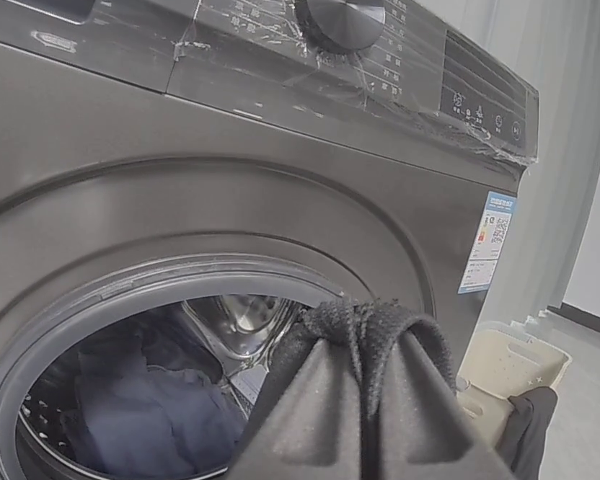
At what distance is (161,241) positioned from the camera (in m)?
0.222

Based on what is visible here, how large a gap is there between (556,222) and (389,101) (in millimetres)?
1952

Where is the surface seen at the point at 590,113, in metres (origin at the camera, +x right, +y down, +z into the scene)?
(1.594, -0.606, 1.597)

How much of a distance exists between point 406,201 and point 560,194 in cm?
183.9

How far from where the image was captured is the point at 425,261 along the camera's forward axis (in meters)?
0.333

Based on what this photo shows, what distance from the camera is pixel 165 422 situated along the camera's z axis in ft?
1.487

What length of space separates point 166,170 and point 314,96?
0.318 ft

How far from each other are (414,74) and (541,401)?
0.693m

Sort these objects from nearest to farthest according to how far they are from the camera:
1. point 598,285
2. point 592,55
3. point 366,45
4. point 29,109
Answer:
point 29,109 < point 366,45 < point 592,55 < point 598,285

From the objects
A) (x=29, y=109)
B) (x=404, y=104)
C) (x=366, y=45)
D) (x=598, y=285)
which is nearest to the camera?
(x=29, y=109)

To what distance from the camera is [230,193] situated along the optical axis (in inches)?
9.01

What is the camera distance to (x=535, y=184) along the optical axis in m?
1.462

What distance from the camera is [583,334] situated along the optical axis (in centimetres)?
190.4

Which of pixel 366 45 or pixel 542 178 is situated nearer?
pixel 366 45

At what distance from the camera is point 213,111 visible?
0.194 metres

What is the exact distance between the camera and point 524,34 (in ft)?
3.587

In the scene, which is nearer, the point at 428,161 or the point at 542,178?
the point at 428,161

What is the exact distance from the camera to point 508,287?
165.1cm

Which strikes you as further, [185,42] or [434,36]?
[434,36]

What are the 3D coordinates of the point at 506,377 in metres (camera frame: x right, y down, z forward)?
(0.548, 0.413, 0.962)

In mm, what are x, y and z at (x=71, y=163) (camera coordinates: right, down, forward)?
(-116, -31, 174)

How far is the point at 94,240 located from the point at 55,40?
0.106 m

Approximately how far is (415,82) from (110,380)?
20.92 inches
